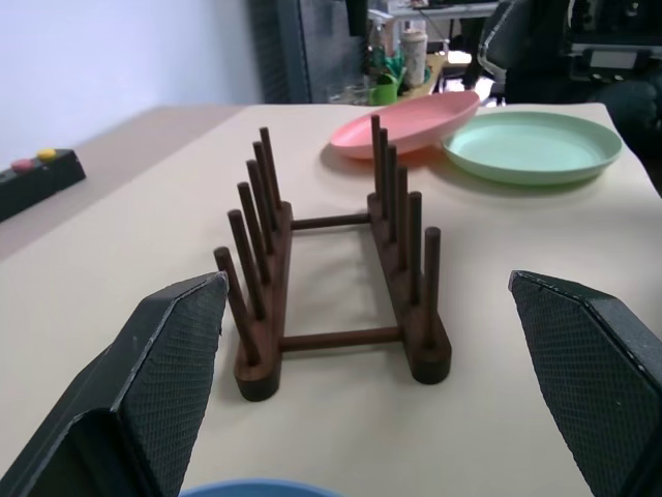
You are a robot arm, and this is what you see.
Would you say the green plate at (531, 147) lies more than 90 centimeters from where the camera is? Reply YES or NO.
NO

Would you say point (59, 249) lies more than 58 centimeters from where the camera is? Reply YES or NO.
NO

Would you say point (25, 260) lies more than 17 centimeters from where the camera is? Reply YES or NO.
YES

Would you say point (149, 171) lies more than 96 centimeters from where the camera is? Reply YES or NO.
NO

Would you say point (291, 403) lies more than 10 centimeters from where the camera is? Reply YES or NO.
YES

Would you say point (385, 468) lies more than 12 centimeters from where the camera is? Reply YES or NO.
YES

